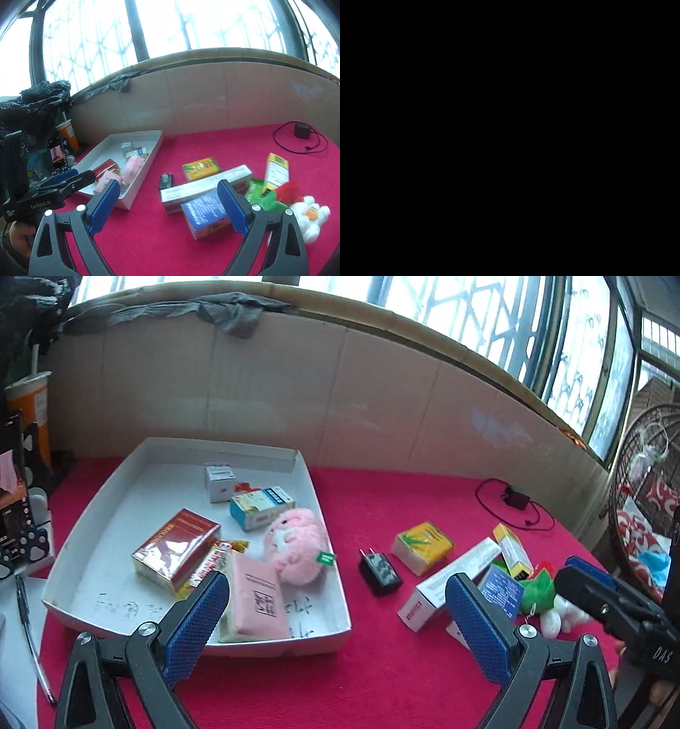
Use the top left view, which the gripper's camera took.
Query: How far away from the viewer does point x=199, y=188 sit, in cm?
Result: 21.1 centimetres.
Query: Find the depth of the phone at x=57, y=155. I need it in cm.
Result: 37.4 centimetres.
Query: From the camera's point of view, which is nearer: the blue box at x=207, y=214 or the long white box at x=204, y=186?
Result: The blue box.
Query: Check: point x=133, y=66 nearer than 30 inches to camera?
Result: Yes.
